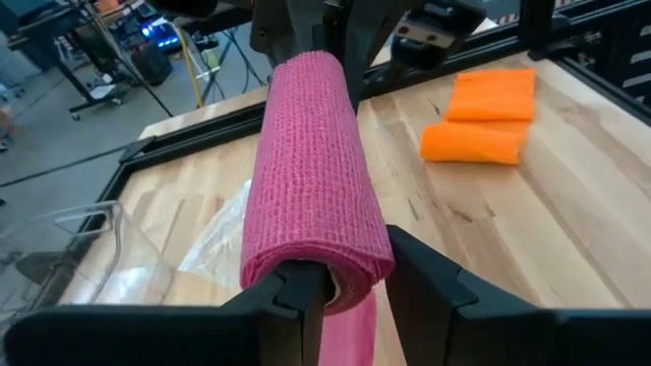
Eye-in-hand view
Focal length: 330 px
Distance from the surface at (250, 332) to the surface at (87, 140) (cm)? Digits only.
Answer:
379
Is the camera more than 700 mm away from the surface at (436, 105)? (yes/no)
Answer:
no
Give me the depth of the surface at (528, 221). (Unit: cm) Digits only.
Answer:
31
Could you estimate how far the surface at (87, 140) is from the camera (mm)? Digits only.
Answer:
3062
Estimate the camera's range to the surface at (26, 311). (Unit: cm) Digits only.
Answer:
41
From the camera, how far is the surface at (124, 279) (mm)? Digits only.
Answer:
417
